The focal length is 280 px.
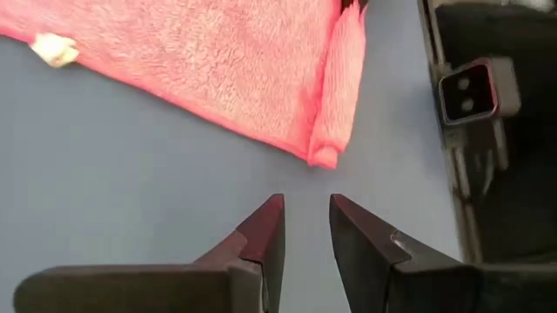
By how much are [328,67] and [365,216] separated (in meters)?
0.166

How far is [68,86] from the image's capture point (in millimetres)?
183

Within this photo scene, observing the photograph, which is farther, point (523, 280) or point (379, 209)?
point (379, 209)

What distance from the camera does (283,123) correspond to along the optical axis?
0.688ft

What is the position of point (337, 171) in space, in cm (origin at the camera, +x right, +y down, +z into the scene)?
(4.4, 1.1, 22.2)

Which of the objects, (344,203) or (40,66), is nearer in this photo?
(344,203)

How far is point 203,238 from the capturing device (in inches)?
7.45

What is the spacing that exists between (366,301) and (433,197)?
0.202m

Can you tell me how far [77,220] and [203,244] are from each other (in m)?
0.078

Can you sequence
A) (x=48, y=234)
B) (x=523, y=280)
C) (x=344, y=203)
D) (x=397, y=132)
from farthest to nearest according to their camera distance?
1. (x=397, y=132)
2. (x=48, y=234)
3. (x=344, y=203)
4. (x=523, y=280)

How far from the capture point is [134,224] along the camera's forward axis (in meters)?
0.179

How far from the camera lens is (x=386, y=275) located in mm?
61

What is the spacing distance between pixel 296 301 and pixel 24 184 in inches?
7.46

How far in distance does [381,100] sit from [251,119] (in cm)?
11.7

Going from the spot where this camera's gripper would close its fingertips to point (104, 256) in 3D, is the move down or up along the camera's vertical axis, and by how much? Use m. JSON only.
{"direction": "down", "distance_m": 0.041}

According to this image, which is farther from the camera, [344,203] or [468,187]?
[468,187]

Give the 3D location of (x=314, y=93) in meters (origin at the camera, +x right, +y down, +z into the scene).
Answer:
(0.026, -0.051, 0.222)

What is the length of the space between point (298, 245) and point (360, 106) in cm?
12.4

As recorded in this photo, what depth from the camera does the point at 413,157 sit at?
0.242 meters

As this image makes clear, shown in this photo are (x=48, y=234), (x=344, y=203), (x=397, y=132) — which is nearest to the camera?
(x=344, y=203)

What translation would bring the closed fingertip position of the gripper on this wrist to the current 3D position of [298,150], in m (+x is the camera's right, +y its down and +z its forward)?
(0.003, -0.025, 0.101)

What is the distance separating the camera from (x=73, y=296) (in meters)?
0.036

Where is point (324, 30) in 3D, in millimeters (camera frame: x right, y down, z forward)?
(36, -106, 233)

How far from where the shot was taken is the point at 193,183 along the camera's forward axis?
19.3cm

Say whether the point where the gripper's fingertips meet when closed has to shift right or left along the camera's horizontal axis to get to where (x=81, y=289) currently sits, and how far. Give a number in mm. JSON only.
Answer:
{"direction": "left", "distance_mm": 36}

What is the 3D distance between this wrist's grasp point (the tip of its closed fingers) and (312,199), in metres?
0.106

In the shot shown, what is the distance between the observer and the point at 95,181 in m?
0.177
